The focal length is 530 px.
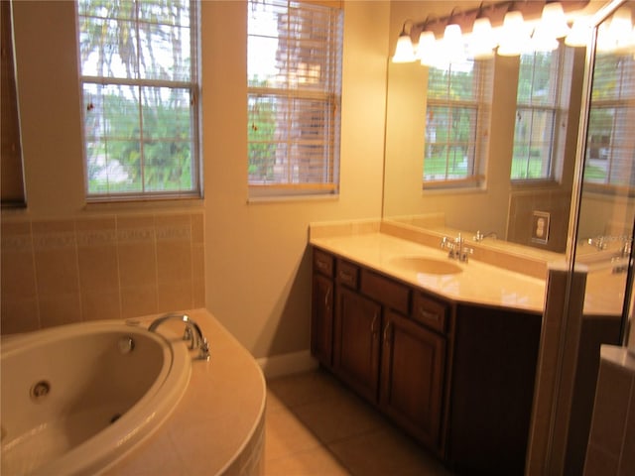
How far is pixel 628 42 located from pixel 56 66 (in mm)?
2268

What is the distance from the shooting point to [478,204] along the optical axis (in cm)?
284

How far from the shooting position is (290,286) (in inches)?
128

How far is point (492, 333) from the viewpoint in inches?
83.4

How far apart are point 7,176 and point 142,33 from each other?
93cm

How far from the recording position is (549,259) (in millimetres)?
2402

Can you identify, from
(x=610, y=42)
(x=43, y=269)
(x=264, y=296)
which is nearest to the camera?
(x=610, y=42)

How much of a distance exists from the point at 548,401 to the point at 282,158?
1969 millimetres

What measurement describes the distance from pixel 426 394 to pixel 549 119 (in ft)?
4.47

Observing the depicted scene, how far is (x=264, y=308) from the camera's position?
319 cm

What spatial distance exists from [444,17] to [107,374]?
2.53m

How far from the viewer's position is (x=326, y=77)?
10.4 feet

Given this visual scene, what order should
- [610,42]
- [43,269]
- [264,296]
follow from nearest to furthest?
1. [610,42]
2. [43,269]
3. [264,296]

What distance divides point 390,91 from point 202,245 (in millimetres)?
1507

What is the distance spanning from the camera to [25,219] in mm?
2457

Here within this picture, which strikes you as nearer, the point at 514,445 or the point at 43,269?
the point at 514,445

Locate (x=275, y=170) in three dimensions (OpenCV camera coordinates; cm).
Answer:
(-25, -40, 309)

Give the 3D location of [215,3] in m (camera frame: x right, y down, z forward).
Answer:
(-0.52, -1.21, 2.73)

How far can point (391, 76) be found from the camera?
331cm

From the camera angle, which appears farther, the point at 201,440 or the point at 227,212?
the point at 227,212

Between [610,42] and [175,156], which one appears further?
[175,156]

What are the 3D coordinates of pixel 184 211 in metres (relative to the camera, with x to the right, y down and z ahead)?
(-0.71, -0.14, 2.81)

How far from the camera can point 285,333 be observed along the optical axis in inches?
129
